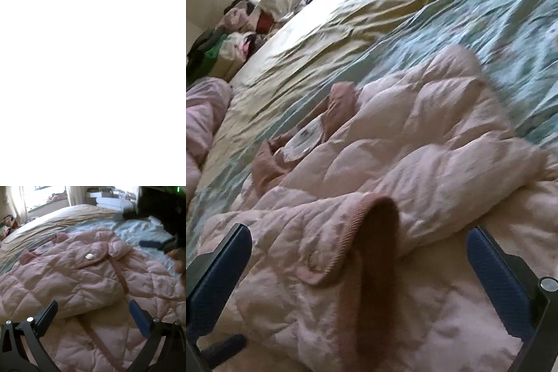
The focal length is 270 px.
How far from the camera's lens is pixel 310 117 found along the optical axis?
45.9 cm

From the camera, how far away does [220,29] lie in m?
1.65

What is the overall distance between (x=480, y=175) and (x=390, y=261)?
9.0 centimetres

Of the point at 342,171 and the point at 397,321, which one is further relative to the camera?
the point at 342,171

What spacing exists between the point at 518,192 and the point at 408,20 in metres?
0.41

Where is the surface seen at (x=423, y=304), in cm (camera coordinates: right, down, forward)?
(3.9, 9.0, 18.3)

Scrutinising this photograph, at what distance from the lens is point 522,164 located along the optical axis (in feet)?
0.56

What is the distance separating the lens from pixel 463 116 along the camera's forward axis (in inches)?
8.53

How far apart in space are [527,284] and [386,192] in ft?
0.55

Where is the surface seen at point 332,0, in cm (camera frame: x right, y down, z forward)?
(-17.0, -81.0, 95.9)

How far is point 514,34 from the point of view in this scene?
261mm

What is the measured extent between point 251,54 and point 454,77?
6.598ft

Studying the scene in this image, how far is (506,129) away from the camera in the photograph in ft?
0.63

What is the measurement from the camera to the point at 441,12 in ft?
1.24

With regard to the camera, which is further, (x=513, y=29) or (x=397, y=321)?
(x=513, y=29)

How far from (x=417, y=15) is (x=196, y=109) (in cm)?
107.1

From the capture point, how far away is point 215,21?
7.004 ft

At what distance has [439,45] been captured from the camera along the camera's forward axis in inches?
13.89

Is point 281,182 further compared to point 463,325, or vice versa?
point 281,182

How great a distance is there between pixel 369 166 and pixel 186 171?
96.1 cm

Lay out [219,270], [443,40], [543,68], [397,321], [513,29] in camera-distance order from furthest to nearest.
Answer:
1. [443,40]
2. [513,29]
3. [543,68]
4. [397,321]
5. [219,270]

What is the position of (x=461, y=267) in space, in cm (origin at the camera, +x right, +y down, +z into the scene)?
(6.4, 6.0, 18.0)

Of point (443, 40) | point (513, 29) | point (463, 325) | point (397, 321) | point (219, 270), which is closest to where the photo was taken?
point (219, 270)
